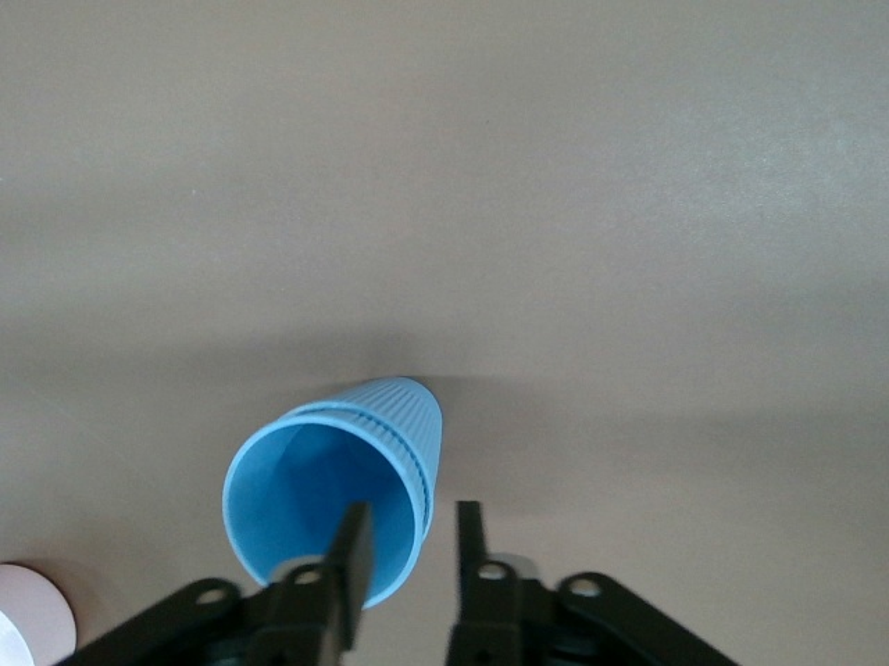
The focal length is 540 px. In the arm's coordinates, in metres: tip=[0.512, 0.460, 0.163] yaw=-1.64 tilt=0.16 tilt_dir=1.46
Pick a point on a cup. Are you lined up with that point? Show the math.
Cup: pixel (320, 475)
Where the gripper would land: (471, 403)
Error right in the image ≈ -0.077 m
Error up in the image ≈ -0.028 m
Image right, in the arm's axes = (cos(yaw), sin(yaw)) = (cos(-1.64), sin(-1.64)) = (-0.069, -0.998)
Image up, in the arm's axes = (-sin(yaw), cos(yaw)) = (0.998, -0.069)
Move = error right × image right + error up × image up = -0.077 × (-0.069, -0.998) + (-0.028) × (0.998, -0.069) = (-0.023, 0.079) m
New position = tip + move = (0.512, 0.460) + (-0.023, 0.079) = (0.489, 0.539) m
Distance to move = √((-0.023)² + 0.079²) = 0.082 m
Lined up (within 0.02 m)? 0.082 ≥ 0.02, so no
